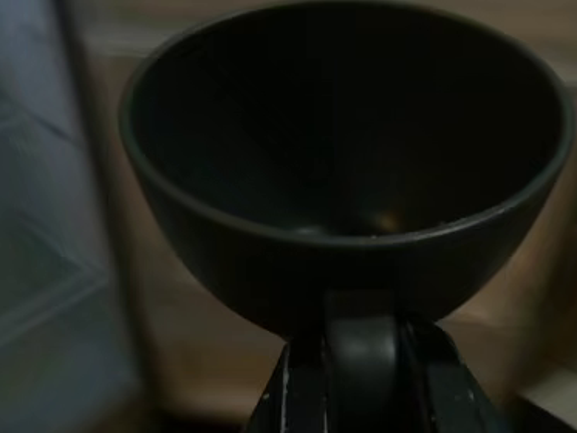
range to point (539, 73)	5 inches.
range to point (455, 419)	3 inches.
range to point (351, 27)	6 inches.
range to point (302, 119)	7 inches.
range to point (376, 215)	7 inches.
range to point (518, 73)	5 inches.
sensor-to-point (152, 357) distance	33 inches.
